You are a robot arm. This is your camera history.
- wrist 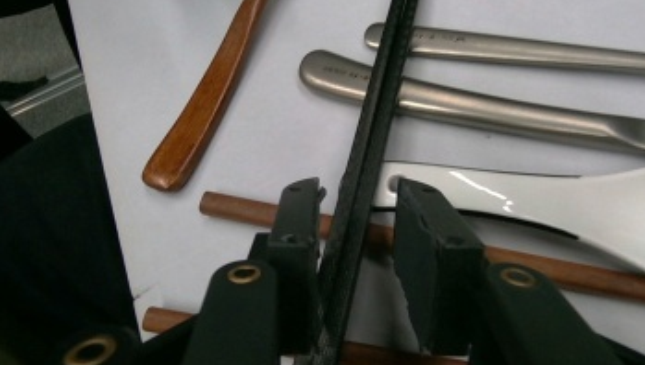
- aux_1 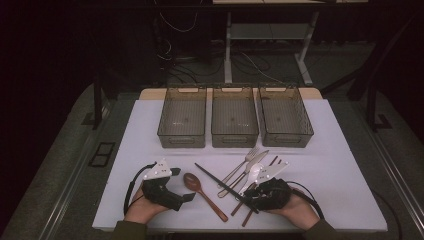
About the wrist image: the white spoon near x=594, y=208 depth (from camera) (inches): 4.2
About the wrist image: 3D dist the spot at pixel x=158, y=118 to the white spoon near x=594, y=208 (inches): 6.1
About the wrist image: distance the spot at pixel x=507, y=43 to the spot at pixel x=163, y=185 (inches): 5.2
